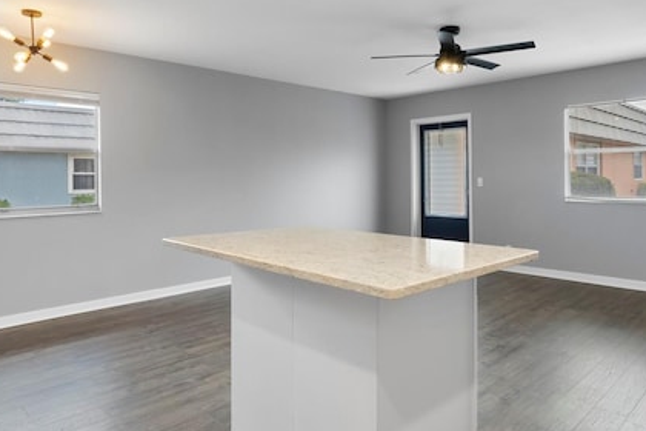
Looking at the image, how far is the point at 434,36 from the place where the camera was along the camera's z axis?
3926mm

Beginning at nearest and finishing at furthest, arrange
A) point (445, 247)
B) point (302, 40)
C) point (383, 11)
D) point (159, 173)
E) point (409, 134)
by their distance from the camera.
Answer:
point (445, 247) → point (383, 11) → point (302, 40) → point (159, 173) → point (409, 134)

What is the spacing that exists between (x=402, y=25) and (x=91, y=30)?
8.40 feet

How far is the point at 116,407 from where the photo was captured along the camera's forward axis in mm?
2766

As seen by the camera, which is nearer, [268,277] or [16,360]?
[268,277]

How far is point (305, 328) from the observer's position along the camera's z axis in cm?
195

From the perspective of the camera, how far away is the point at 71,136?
14.6 feet

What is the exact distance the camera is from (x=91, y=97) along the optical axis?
450 cm

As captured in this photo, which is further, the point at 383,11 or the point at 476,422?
the point at 383,11

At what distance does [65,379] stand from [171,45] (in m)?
2.87

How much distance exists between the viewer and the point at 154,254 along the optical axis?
16.4 ft

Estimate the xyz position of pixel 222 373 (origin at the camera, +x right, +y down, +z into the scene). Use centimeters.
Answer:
(-64, 100, 316)

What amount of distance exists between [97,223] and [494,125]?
4793 mm

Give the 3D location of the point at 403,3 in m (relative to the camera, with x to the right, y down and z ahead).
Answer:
(0.57, -1.50, 3.19)

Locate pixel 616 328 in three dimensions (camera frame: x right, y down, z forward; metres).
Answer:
(2.37, 0.91, 3.79)

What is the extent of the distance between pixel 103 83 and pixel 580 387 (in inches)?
182

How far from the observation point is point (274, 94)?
5927 millimetres

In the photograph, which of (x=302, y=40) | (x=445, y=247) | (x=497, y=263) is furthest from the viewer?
(x=302, y=40)

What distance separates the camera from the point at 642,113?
482cm

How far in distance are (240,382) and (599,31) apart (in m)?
3.90

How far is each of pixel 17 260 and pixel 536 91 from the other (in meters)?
5.74

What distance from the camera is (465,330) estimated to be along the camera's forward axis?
2.02m

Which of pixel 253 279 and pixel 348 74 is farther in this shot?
pixel 348 74
